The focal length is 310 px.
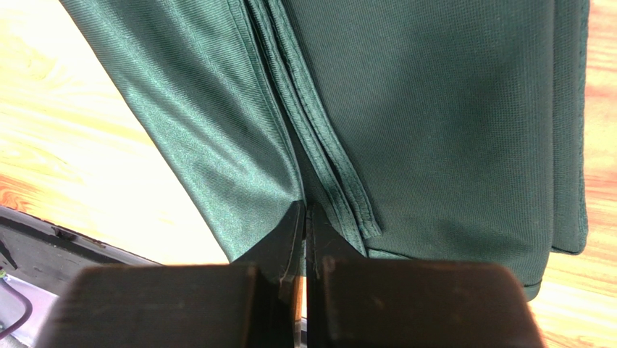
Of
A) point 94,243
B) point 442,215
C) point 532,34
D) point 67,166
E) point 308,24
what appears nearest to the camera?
point 532,34

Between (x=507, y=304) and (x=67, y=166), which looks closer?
(x=507, y=304)

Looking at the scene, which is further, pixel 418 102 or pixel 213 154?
pixel 213 154

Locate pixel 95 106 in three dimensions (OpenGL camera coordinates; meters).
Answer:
(-0.113, 0.035, -0.166)

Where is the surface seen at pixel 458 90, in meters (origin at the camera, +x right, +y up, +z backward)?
(0.049, 0.026, -0.099)

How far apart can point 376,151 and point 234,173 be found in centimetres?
6.9

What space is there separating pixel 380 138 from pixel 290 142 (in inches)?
1.44

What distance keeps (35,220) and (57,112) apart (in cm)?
19.3

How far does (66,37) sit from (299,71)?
4.58 inches

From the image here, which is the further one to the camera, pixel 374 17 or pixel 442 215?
pixel 442 215

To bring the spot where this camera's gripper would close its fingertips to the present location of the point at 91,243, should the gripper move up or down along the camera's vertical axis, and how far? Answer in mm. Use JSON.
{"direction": "down", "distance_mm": 50}

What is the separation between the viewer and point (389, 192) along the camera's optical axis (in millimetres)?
131

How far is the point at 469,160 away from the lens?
0.109m

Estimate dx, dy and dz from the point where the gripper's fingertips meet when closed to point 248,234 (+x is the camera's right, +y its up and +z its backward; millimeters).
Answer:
(-31, -17, -25)

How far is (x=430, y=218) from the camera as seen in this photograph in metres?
0.130

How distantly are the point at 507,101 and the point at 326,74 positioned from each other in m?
0.058

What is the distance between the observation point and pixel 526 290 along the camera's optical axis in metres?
0.131

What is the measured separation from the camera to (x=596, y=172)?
3.98 inches

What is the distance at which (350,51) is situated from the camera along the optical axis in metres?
0.104

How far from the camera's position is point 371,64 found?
0.104 meters

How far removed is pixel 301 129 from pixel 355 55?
0.117 ft

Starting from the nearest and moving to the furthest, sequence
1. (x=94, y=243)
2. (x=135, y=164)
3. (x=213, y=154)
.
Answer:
(x=213, y=154), (x=135, y=164), (x=94, y=243)

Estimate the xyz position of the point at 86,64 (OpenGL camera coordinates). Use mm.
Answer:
(-106, 52, -150)

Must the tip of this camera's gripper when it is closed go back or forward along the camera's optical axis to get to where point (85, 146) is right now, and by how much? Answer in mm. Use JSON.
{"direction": "forward", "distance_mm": 41}

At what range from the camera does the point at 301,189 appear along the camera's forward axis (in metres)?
0.141

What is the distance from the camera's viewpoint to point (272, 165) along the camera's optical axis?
0.141m

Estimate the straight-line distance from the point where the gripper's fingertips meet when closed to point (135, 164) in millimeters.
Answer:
109
